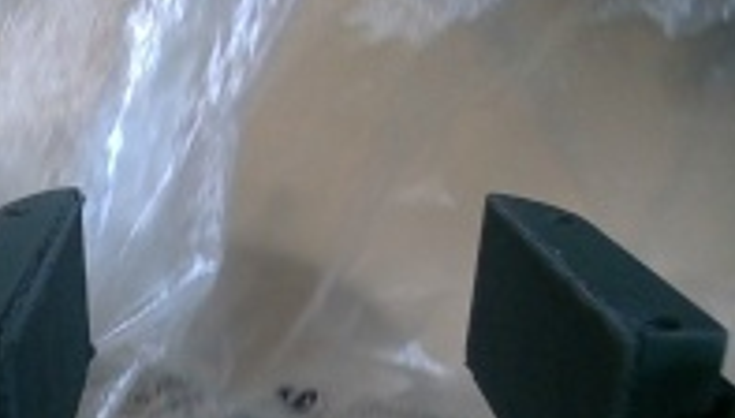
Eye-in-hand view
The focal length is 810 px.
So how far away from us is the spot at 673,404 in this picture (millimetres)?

I'd say 83mm.

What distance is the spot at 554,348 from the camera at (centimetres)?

I'd estimate 9.6cm.

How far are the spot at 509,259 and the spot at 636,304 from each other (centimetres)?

They're about 2.2cm apart.

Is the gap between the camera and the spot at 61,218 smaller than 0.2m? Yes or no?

Yes.

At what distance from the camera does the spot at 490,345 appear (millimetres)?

Depth: 114mm.

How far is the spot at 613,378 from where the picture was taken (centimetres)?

8.5cm or so.

